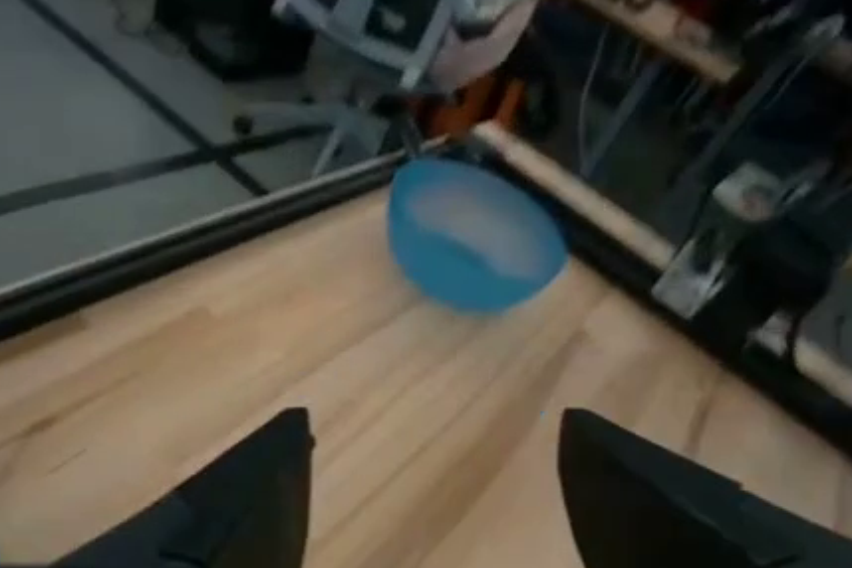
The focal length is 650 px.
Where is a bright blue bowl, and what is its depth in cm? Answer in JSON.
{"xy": [475, 237], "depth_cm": 63.5}
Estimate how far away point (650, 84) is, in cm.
266.8
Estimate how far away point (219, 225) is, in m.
0.52
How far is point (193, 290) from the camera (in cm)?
47.8
